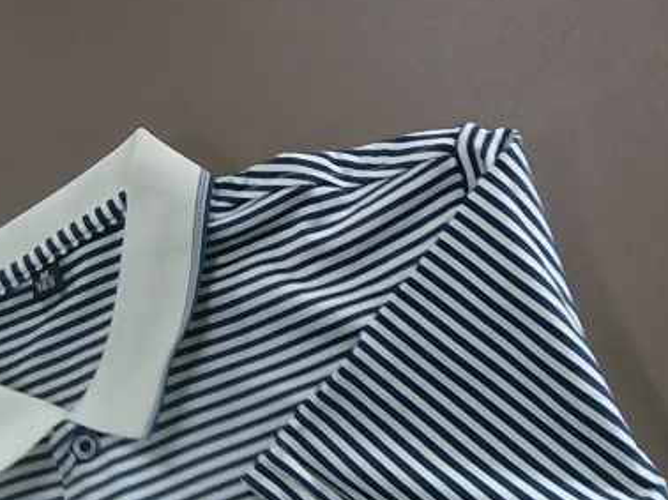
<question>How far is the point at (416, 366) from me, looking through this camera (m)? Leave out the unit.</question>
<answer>0.310</answer>
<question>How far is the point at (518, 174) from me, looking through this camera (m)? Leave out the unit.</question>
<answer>0.307</answer>
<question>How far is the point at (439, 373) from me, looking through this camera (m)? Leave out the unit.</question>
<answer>0.308</answer>
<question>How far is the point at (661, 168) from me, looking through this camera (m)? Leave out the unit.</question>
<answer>0.307</answer>
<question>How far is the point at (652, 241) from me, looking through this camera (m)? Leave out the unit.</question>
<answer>0.303</answer>
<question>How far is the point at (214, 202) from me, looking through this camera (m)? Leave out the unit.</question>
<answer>0.350</answer>
